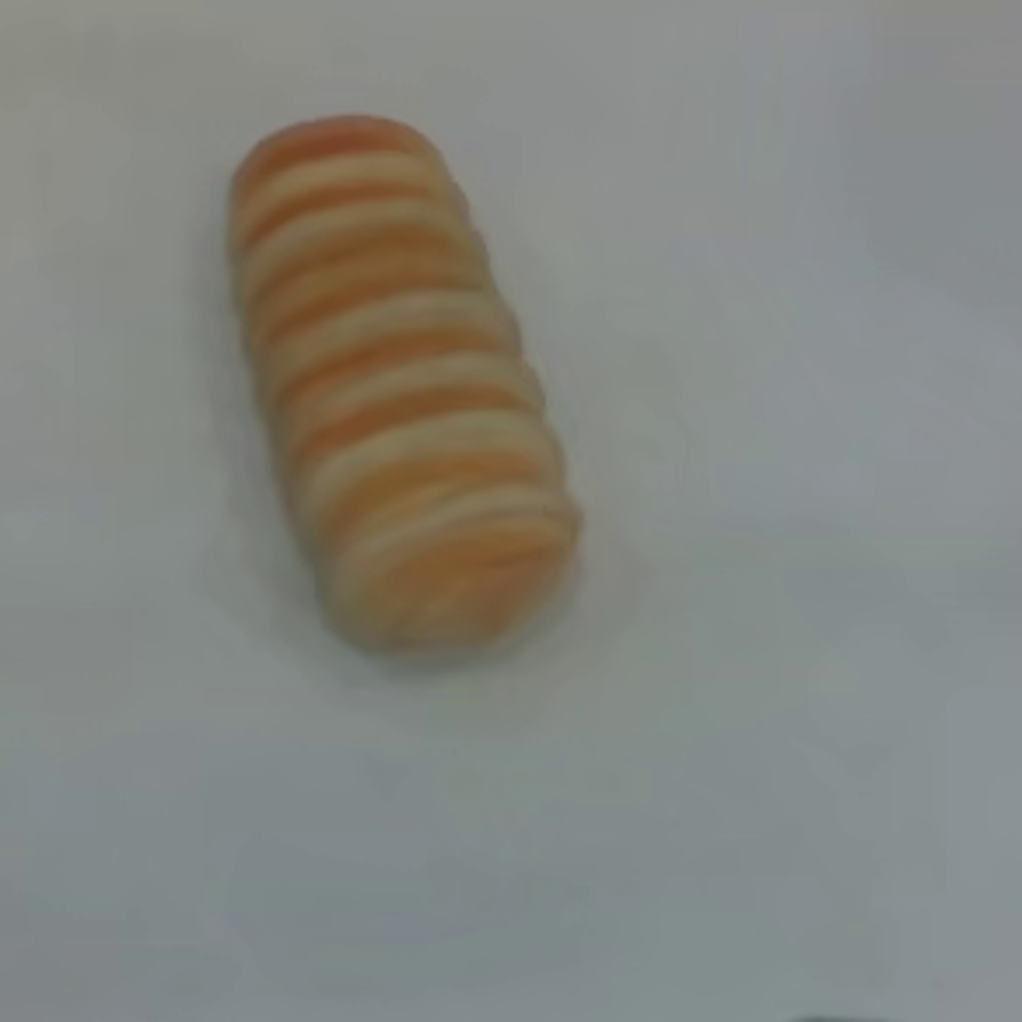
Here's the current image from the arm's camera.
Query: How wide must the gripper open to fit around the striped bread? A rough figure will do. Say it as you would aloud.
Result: Six centimetres.
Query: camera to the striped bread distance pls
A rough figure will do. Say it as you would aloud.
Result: Forty-seven centimetres.
